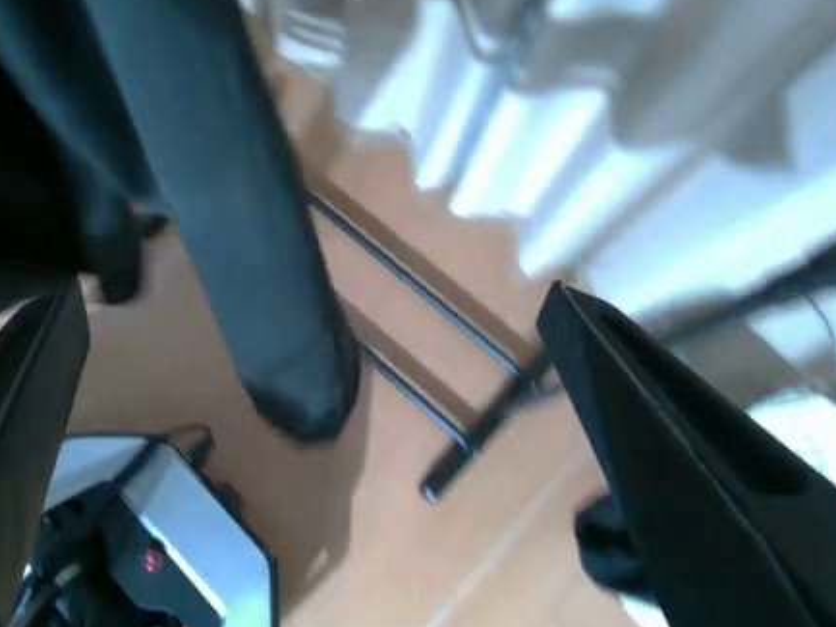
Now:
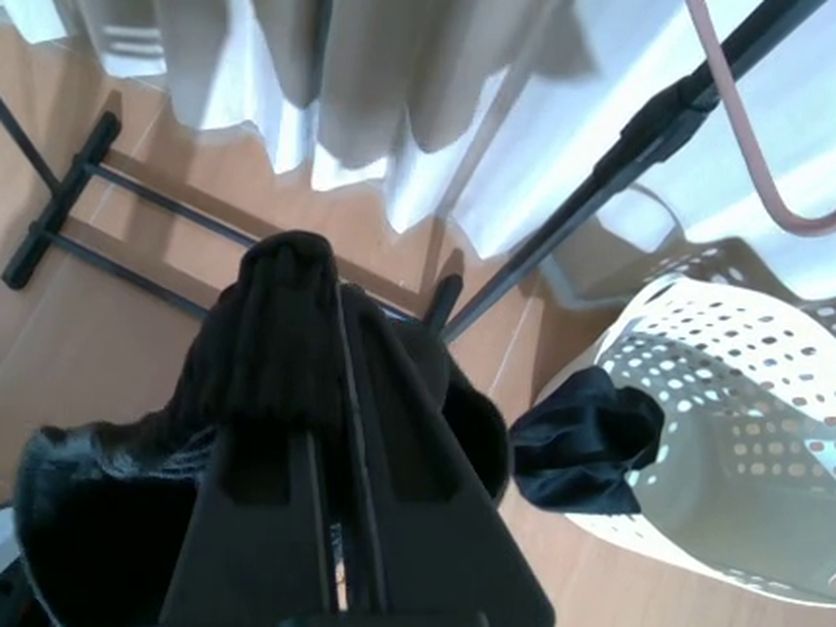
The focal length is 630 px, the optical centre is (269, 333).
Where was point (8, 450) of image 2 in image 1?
[104, 383]
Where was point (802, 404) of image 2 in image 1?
out of view
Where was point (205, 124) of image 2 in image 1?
[362, 123]
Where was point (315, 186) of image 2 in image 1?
[455, 210]
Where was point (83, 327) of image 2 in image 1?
[199, 288]
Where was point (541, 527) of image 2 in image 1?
[593, 604]
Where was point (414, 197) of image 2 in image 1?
[552, 244]
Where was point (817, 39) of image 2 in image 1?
out of view
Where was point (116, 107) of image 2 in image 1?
[280, 88]
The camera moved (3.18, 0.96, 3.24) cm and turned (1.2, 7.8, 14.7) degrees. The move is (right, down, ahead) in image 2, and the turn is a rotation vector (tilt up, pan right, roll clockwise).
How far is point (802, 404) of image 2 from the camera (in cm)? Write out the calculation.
Match in image 1: out of view, so can't triangulate
Depth: about 91.2 cm
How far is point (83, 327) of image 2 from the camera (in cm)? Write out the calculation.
Match in image 1: (199, 288)
Lens distortion: small
Without the rotation = (199, 288) rotated by (-1.2, -7.8, -14.7) degrees = (104, 331)
Disparity in x = 104 - 83 = 21 px
Pixels from centre = 104 - 269 = -165 px
Depth = (focal length * move right - pixels from centre * move ahead) / disparity = (630 * 3.18 - (-165) * 3.24) / 21 = (2003.4 - (-534.6)) / 21 = 2538 / 21 = 120.9 cm
